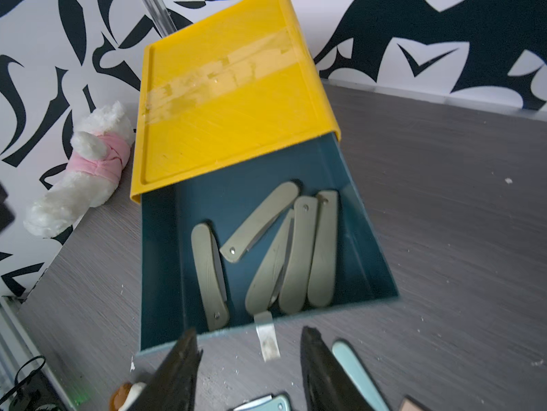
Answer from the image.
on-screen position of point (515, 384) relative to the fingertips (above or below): Below.
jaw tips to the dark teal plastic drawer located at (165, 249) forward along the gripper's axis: 12.4 cm.
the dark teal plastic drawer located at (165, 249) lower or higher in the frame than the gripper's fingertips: Higher.
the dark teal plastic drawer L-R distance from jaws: 9.1 cm to the left.
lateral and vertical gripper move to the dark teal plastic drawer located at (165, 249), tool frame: 9.1 cm to the left and 4.9 cm down.
